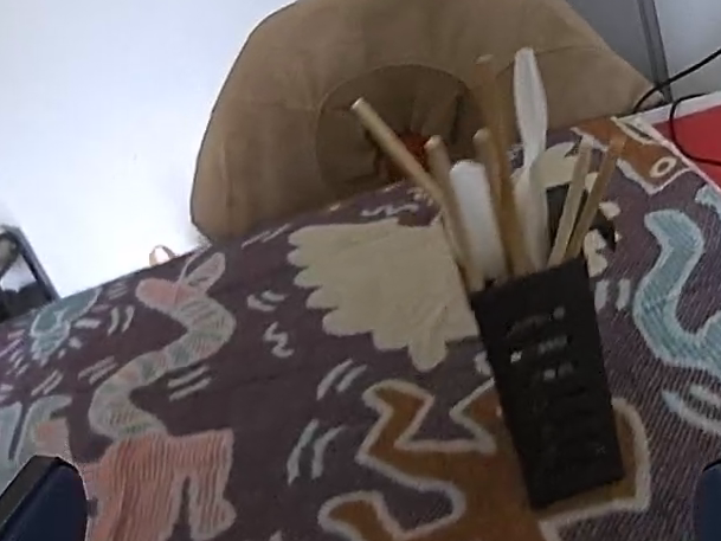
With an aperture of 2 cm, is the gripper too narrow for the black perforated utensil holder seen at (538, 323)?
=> Yes
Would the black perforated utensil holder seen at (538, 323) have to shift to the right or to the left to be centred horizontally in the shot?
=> Left
